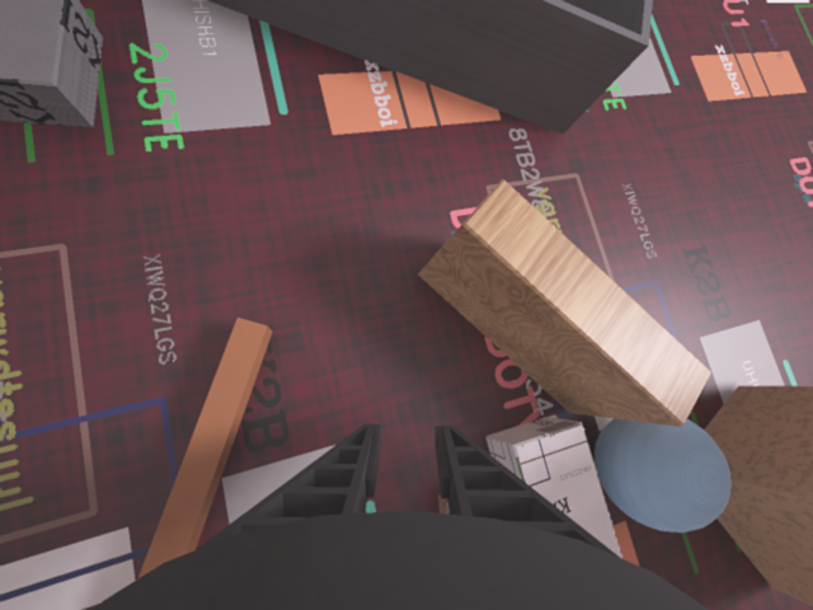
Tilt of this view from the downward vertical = 17°
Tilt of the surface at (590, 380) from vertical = 0°
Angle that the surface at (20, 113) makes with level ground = 90°
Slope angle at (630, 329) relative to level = 0°
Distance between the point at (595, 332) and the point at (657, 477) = 5.9 centimeters
